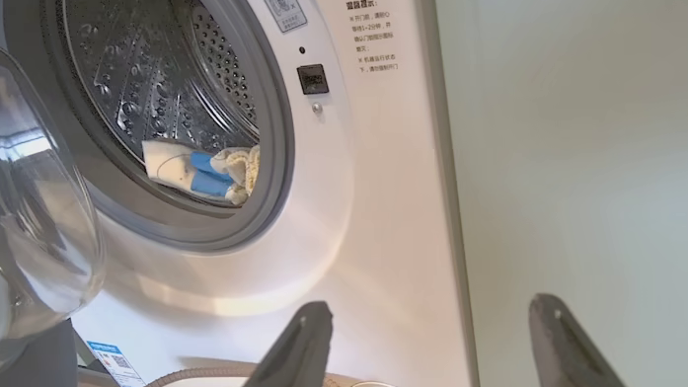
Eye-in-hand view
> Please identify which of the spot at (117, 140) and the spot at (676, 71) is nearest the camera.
the spot at (676, 71)
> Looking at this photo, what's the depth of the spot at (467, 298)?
0.430 m
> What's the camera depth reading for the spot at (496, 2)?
0.295 m
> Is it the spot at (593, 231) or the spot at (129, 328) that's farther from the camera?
the spot at (129, 328)
